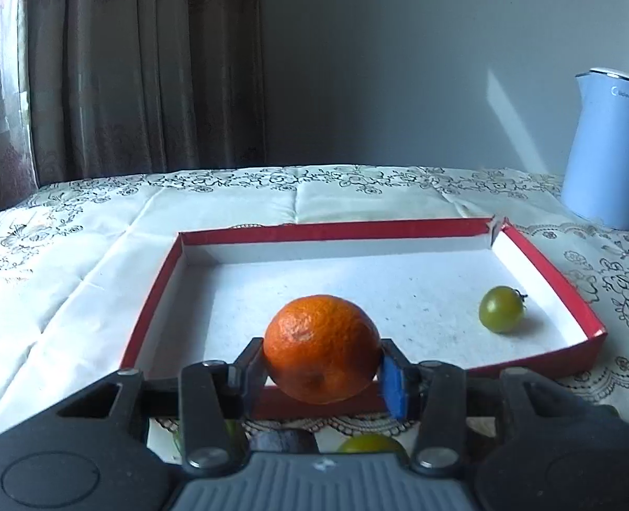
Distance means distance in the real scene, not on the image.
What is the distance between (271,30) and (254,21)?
69mm

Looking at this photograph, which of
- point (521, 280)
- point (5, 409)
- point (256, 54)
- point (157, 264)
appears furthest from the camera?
point (256, 54)

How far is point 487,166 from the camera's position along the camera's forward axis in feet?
3.457

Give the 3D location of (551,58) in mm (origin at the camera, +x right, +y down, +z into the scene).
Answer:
(652, -545, 829)

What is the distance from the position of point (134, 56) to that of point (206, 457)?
3.008ft

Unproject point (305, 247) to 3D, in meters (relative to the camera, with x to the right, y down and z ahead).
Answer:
(-0.009, -0.008, 0.361)

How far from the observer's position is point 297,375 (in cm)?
12.3

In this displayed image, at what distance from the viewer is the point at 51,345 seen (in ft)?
0.812

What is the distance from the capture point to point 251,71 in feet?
3.962

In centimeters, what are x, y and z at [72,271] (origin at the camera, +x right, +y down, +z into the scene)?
(-24.7, 1.6, 34.5)

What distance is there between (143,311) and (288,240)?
15.6 cm

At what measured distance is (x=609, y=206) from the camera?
44.5 cm

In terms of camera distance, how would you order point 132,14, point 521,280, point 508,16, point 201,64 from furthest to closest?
point 201,64
point 508,16
point 132,14
point 521,280

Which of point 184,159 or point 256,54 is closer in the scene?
point 184,159

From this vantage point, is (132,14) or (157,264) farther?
(132,14)

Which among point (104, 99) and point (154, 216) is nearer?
point (154, 216)

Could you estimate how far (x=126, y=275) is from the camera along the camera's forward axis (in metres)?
0.339

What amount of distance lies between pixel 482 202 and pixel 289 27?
0.963 m

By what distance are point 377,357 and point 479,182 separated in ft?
1.792

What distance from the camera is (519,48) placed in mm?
865

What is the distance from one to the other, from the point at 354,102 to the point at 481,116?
0.395 m

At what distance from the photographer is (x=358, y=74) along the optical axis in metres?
1.106

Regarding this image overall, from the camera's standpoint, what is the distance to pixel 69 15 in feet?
1.783
